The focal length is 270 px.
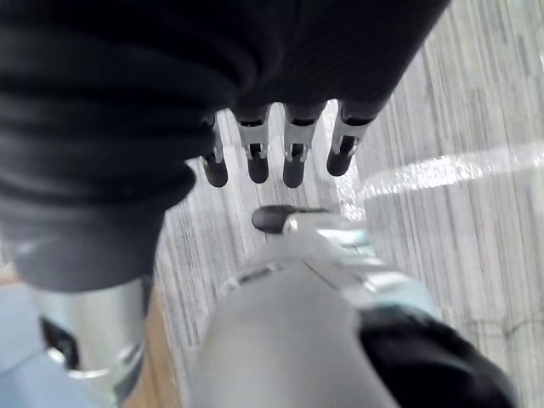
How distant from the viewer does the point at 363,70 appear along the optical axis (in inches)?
3.16

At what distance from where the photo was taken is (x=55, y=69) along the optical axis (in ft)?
0.136

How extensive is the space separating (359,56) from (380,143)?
59.1cm

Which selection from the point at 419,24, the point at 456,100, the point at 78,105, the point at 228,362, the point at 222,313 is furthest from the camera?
the point at 456,100

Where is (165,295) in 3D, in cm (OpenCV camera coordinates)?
(-24.7, 20.5, 70.7)

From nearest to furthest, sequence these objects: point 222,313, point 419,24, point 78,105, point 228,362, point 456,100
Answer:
point 78,105
point 419,24
point 228,362
point 222,313
point 456,100

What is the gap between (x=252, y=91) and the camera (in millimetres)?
89

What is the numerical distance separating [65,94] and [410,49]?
8.3 centimetres

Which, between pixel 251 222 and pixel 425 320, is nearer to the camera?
pixel 425 320

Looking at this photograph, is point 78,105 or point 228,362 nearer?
point 78,105

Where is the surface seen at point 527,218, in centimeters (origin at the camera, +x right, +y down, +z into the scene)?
(56.2, 0.4, 56.2)

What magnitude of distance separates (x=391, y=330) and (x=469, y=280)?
2.114 feet

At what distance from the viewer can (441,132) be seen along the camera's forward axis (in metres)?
0.574

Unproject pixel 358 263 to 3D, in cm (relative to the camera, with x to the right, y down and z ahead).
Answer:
(6.4, 3.0, 17.4)

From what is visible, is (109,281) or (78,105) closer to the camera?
(78,105)

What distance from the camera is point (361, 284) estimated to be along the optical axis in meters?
0.138

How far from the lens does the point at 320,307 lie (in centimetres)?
12.3

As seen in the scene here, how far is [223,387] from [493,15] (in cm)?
80.7

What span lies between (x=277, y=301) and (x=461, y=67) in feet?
2.244

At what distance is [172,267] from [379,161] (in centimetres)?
56.5

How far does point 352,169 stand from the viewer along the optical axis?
615 mm

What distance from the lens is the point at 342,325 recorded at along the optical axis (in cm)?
11.0

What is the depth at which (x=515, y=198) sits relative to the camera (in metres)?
0.563
